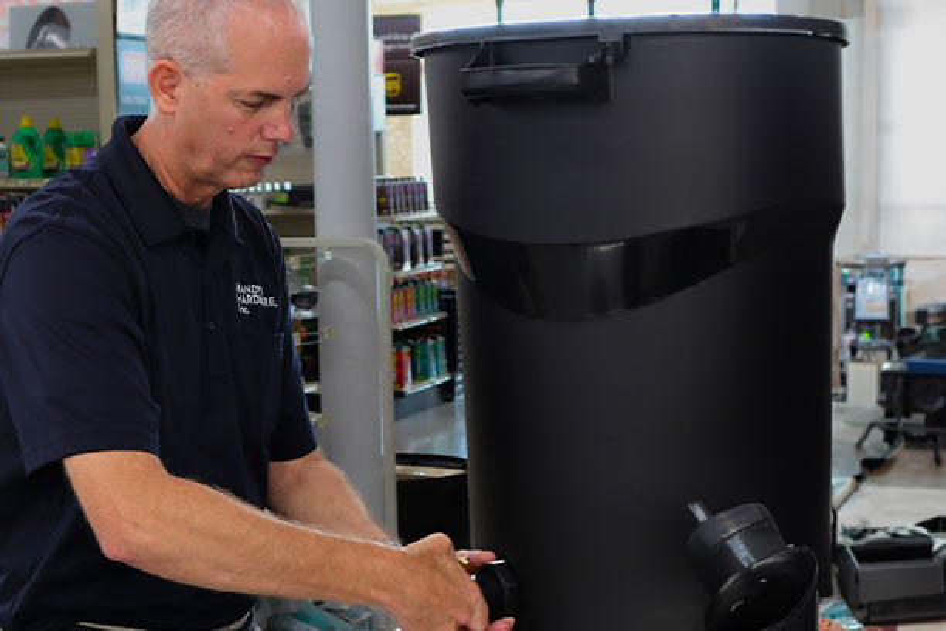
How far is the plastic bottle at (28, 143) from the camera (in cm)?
559.4
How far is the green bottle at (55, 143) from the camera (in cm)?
553.5
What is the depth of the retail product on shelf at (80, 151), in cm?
535.5
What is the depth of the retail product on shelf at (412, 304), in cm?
811.3
